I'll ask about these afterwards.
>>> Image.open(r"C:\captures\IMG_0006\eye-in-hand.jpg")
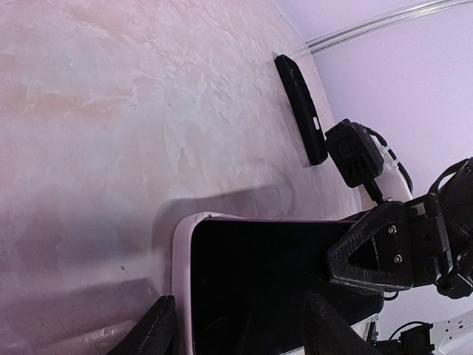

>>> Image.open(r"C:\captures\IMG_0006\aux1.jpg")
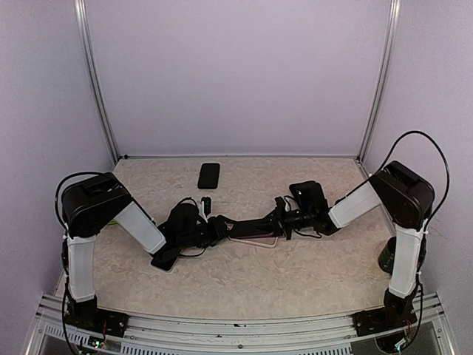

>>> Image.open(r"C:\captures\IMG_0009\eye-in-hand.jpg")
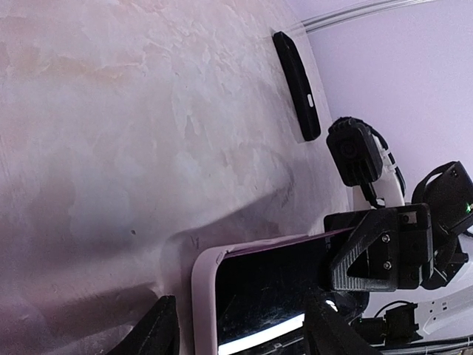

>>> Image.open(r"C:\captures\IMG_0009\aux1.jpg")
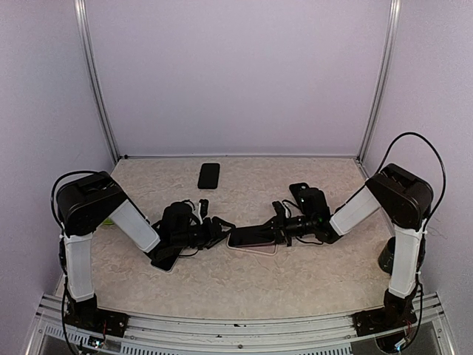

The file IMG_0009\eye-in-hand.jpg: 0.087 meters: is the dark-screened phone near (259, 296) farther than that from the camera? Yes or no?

Yes

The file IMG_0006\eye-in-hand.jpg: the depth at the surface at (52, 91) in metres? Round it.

Approx. 0.08 meters

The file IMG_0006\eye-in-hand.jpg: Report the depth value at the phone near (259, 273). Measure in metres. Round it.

Approx. 0.12 meters

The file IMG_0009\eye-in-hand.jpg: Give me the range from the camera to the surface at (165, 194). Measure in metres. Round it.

Approx. 0.11 meters

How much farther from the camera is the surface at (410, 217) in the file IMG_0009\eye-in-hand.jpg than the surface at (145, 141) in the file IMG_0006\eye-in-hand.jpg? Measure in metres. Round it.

0.06 meters

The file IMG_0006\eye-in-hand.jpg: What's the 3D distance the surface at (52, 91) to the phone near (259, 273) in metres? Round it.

Approx. 0.12 meters

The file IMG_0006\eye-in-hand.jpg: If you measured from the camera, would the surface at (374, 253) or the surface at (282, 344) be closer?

The surface at (282, 344)

